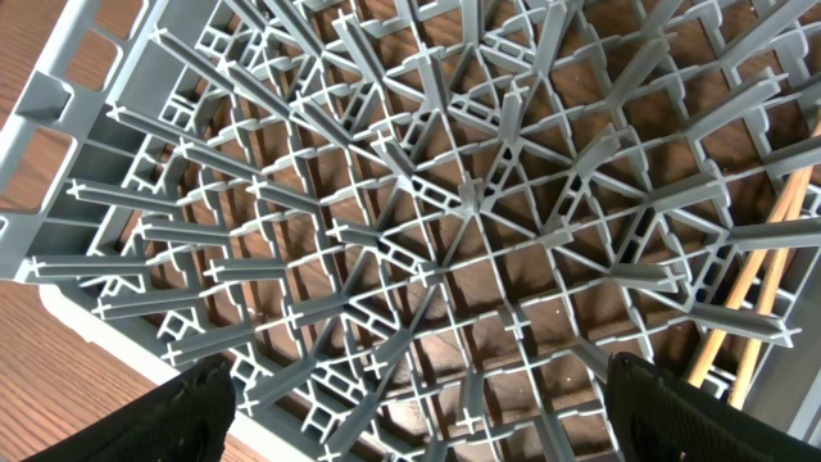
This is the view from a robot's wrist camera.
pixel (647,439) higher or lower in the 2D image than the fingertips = Lower
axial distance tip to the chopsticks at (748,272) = 5.6 inches
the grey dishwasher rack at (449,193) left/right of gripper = Right
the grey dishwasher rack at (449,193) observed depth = 11.9 inches
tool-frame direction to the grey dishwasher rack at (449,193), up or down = Down
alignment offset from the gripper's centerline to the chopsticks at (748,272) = 8.0 inches right, 2.4 inches down
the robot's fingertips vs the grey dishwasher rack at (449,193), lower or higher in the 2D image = Lower
